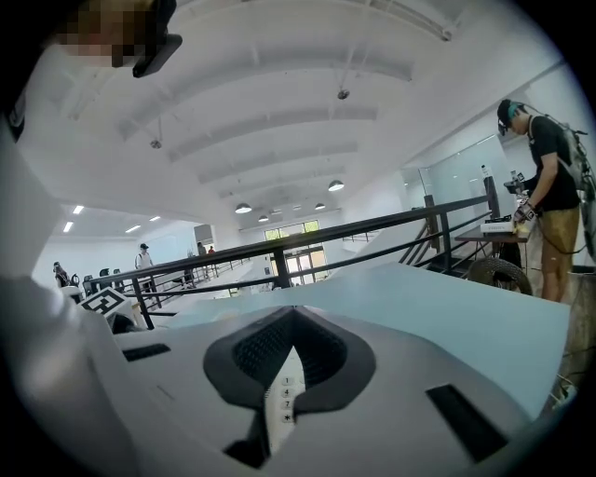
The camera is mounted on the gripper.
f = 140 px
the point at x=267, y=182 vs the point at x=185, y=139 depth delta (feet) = 9.0
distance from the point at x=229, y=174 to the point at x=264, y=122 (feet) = 7.3
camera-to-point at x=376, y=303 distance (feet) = 1.3
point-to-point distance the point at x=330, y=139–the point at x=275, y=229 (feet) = 15.0
